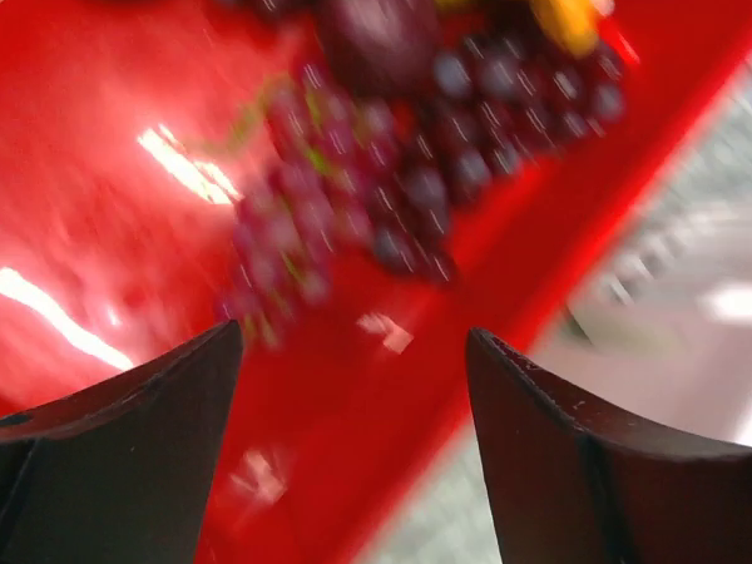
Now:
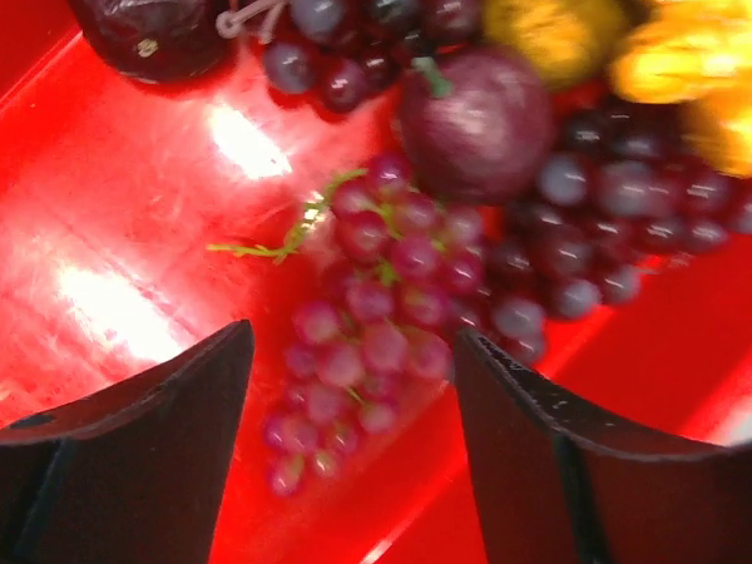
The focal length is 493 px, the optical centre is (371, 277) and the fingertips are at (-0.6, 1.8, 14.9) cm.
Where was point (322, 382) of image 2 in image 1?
[264, 256]
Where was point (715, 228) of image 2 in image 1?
[578, 117]
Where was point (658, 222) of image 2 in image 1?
[531, 110]
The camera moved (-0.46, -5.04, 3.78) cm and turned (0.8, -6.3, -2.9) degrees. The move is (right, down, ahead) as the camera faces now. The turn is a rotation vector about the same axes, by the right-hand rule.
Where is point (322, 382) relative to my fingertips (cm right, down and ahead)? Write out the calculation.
Match in image 1: (264, 256)
Lens distortion: small
Corrected for the turn = (264, 256) rotated by (-0.8, 6.3, 2.9) degrees = (321, 259)
Disparity in y = 259 - 382 = -123 px
Pixels from centre = 259 - 277 = -18 px
Depth = (focal length * move down - pixels from centre * move ahead) / disparity = (493 * (-5.04) - (-18) * 3.78) / (-123) = (-2484.72 - (-68.04)) / (-123) = -2416.68 / (-123) = 19.6 cm
Right of the camera = (x - centre x) * depth / focal length = (322 - 371) * 19.6 / 493 = -1.9 cm
Down from the camera = (y - centre y) * depth / focal length = (382 - 277) * 19.6 / 493 = 4.2 cm
From the fingertips = (right, down, depth) - fingertips = (-1.9, 4.2, 19.6) - (-0.6, 1.8, 14.9) = (-1.3, 2.4, 4.7) cm
Between the fingers? no
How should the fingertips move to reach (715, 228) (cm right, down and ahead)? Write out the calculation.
Match in image 1: (578, 117)
Lens distortion: small
Corrected for the turn = (578, 117) rotated by (-0.8, 6.3, 2.9) degrees = (652, 129)
Disparity in y = 129 - 228 = -99 px
Pixels from centre = 129 - 277 = -148 px
Depth = (focal length * move down - pixels from centre * move ahead) / disparity = (493 * (-5.04) - (-148) * 3.78) / (-99) = (-2484.72 - (-559.44)) / (-99) = -1925.28 / (-99) = 19.4 cm
Right of the camera ≈ 13.7 cm
Down from the camera ≈ -2.0 cm
From the fingertips = (right, down, depth) - fingertips = (13.7, -2.0, 19.4) - (-0.6, 1.8, 14.9) = (14.3, -3.8, 4.5) cm
Between the fingers? no
